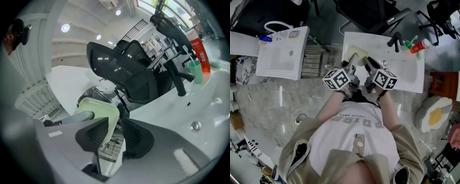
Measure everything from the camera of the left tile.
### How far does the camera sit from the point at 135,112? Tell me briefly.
That's 0.345 metres.

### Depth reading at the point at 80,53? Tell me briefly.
The depth is 4.310 metres.

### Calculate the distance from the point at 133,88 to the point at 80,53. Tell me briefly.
Around 6.689 metres.

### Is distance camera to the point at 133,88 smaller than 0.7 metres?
yes

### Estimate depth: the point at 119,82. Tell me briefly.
Somewhere near 0.588 metres.

